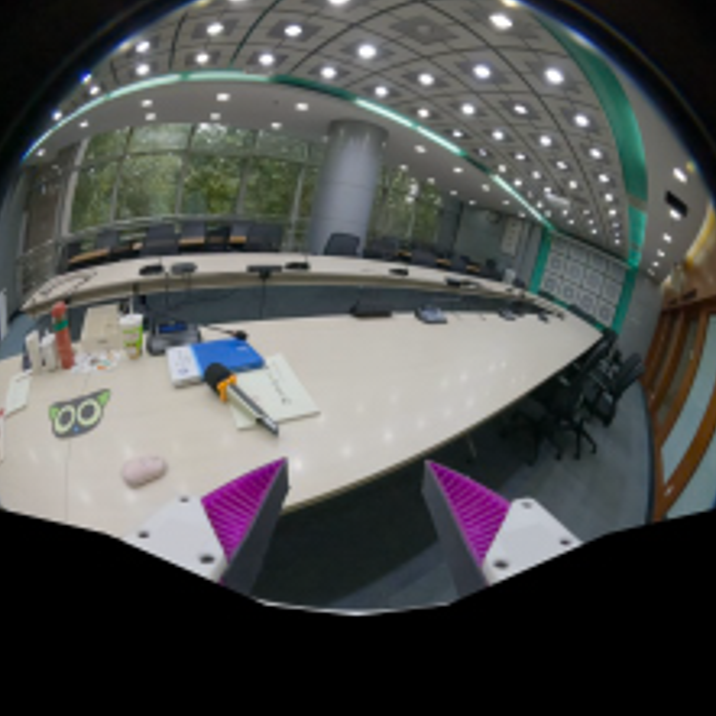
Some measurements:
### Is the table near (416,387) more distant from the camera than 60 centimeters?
yes

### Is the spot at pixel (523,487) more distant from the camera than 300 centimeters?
no

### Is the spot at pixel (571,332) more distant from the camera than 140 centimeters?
yes

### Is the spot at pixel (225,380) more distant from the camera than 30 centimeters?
yes

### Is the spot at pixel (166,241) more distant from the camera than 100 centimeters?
yes

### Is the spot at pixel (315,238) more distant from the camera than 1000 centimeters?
no

